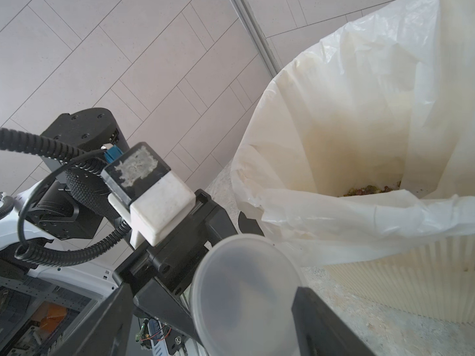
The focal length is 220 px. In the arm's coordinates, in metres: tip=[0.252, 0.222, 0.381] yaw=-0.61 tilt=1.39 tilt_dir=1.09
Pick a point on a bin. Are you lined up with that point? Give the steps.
Bin: at (417, 286)
Going straight down, the gripper lands at: (220, 302)
Error right in the image ≈ 0.096 m
Error up in the image ≈ 0.066 m
Image right, in the arm's axes = (cos(yaw), sin(yaw)) = (cos(-0.61), sin(-0.61)) = (0.820, -0.573)
Image up, in the arm's axes = (-sin(yaw), cos(yaw)) = (0.573, 0.820)
Move = error right × image right + error up × image up = 0.096 × (0.820, -0.573) + 0.066 × (0.573, 0.820) = (0.117, -0.001) m
New position = tip + move = (0.252, 0.222) + (0.117, -0.001) = (0.369, 0.221) m
Distance to move = √(0.117² + (-0.001)²) = 0.117 m
Lined up (within 0.02 m)? 0.117 ≥ 0.02, so no
